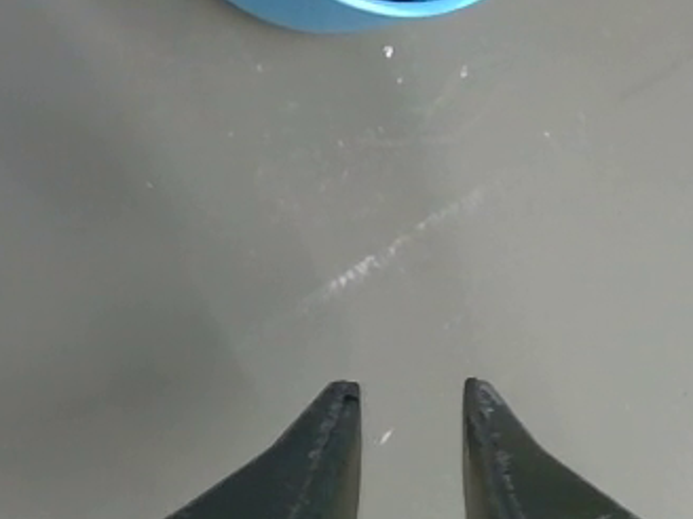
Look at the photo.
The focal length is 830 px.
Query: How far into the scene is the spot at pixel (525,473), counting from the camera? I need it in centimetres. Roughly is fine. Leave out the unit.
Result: 10
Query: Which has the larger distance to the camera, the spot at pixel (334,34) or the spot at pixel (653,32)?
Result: spot at pixel (653,32)
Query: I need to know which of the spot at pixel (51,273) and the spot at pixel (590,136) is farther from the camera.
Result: spot at pixel (590,136)
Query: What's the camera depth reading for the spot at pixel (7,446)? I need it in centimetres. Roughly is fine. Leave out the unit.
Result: 17
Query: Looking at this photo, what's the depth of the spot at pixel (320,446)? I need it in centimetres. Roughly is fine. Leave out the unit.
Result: 11
